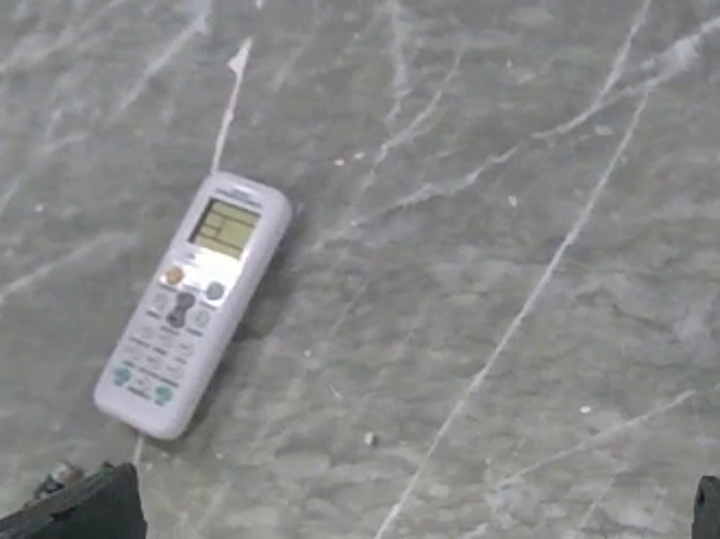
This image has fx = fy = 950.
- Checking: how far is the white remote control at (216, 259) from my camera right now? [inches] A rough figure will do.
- 18 inches or so.
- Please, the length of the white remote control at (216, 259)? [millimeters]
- That's around 130 millimeters.
